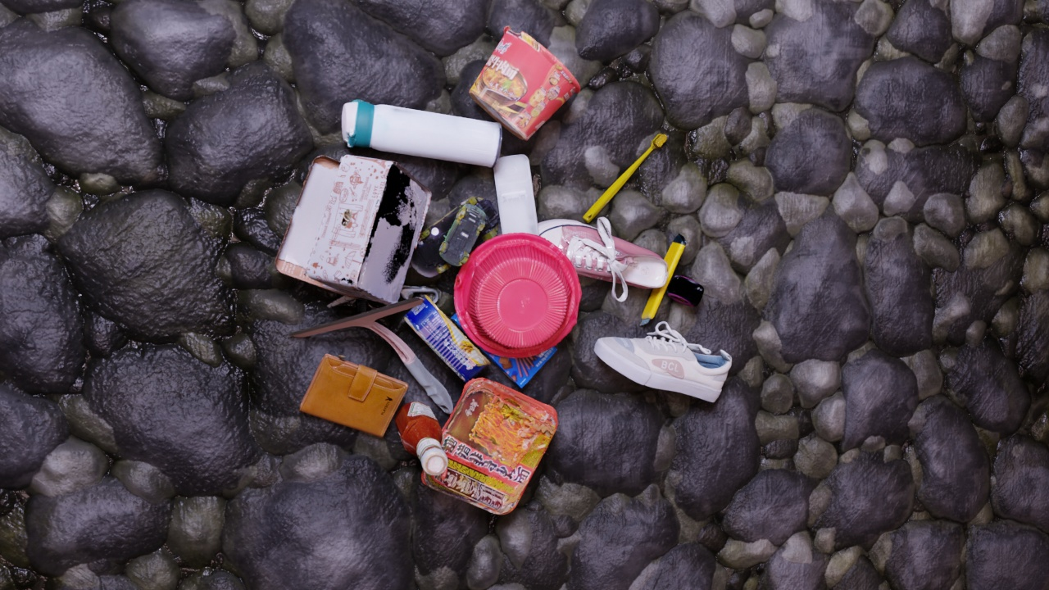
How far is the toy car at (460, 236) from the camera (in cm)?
108.5
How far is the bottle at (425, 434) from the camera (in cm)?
106.5
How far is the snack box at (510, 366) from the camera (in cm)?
116.9
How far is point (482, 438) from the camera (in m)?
1.118
